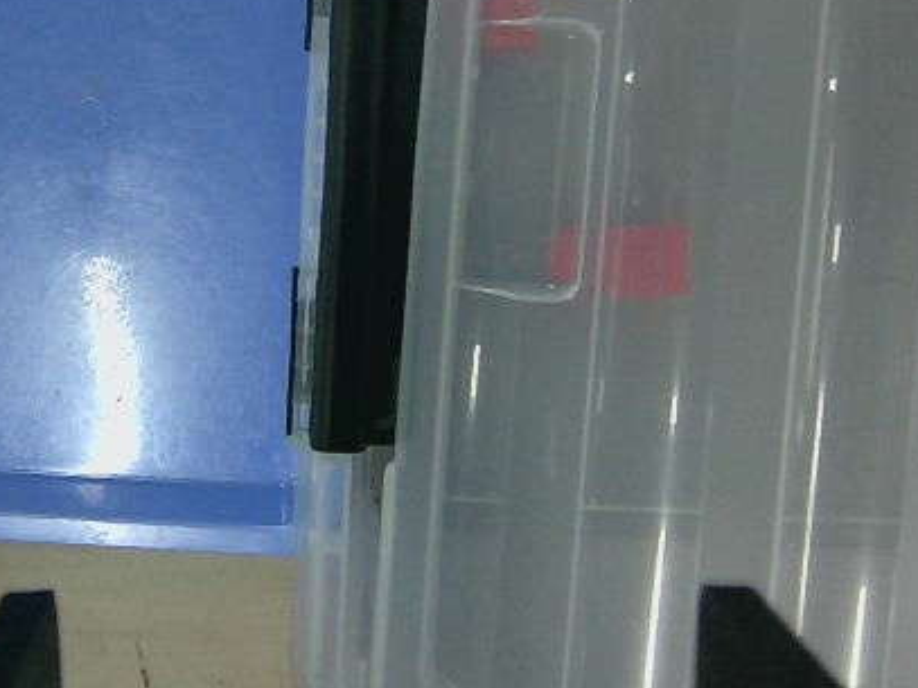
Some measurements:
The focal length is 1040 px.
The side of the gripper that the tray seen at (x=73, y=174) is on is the left.
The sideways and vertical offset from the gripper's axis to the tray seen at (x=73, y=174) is 12.0 centimeters to the left and 4.5 centimeters up.
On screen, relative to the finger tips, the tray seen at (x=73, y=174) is higher.
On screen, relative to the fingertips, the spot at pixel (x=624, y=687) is lower.
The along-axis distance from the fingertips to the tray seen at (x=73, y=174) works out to 33.1 centimeters.
